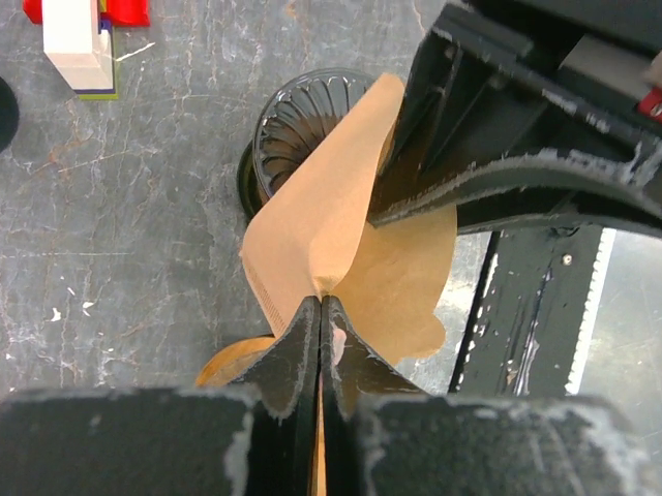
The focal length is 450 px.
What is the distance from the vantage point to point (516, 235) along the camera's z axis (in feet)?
1.507

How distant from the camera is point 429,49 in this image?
0.514 feet

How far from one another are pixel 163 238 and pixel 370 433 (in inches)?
15.21

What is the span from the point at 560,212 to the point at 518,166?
0.039m

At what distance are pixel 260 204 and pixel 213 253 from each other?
10.4 cm

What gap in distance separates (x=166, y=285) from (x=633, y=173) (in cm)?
36.0

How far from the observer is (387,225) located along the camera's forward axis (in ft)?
0.613

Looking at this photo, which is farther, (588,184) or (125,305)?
(125,305)

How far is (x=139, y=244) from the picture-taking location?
0.383 m

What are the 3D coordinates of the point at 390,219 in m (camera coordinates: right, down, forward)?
(0.024, -0.011, 0.179)

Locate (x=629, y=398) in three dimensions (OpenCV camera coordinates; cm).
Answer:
(30.9, 15.6, 46.2)

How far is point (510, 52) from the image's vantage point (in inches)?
4.81

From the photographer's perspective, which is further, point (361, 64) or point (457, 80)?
point (361, 64)

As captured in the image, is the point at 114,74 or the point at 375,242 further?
the point at 114,74

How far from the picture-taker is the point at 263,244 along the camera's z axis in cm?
16.5

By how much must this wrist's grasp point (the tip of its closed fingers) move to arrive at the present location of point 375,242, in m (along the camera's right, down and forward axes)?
(0.022, -0.021, 0.039)

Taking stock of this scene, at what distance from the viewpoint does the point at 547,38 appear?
4.80 inches

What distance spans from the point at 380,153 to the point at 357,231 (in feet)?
0.101

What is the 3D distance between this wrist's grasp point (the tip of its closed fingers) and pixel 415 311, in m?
0.051

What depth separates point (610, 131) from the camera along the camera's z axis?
0.096 metres

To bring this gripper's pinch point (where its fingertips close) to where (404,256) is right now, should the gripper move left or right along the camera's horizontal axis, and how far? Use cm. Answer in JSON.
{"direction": "right", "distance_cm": 3.4}

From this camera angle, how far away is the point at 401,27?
0.461 m

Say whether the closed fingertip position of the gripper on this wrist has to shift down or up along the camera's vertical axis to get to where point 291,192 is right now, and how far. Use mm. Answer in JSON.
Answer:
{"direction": "up", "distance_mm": 39}

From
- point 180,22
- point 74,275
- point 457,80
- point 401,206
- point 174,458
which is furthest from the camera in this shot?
point 180,22

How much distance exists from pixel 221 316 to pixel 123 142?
17.6 centimetres

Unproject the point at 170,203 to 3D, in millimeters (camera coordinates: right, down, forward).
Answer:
(-142, -40, 393)

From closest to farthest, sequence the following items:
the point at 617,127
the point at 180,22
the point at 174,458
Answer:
1. the point at 174,458
2. the point at 617,127
3. the point at 180,22
